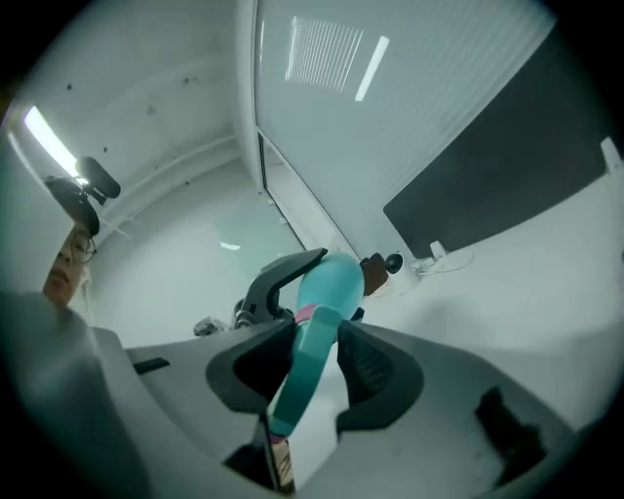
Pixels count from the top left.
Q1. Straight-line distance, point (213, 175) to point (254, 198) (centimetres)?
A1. 89.3 centimetres.

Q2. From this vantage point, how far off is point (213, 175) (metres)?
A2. 2.017 metres.

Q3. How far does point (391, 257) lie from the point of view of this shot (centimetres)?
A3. 38.9 centimetres.

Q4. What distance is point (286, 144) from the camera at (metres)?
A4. 0.990 metres.

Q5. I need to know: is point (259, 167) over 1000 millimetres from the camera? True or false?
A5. True.

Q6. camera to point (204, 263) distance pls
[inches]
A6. 65.3 inches.

